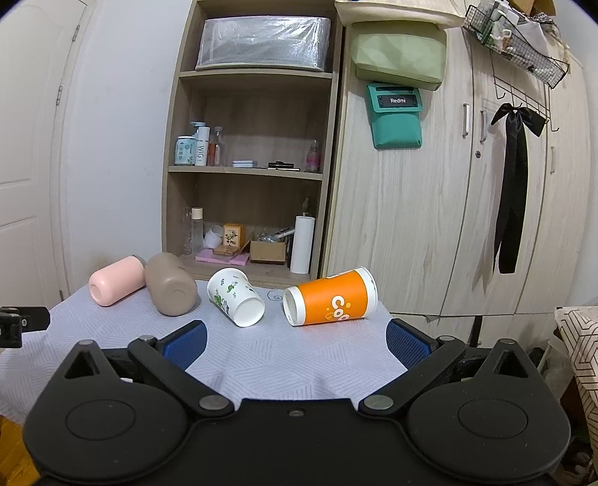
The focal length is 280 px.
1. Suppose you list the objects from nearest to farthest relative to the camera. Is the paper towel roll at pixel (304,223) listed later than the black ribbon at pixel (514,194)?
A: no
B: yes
B
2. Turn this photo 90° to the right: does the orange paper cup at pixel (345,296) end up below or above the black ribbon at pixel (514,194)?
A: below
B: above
B
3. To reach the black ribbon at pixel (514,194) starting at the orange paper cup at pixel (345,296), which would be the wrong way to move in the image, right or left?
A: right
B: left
B
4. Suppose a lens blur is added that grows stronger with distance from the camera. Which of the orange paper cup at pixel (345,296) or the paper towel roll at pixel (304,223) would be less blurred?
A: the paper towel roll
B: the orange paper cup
B
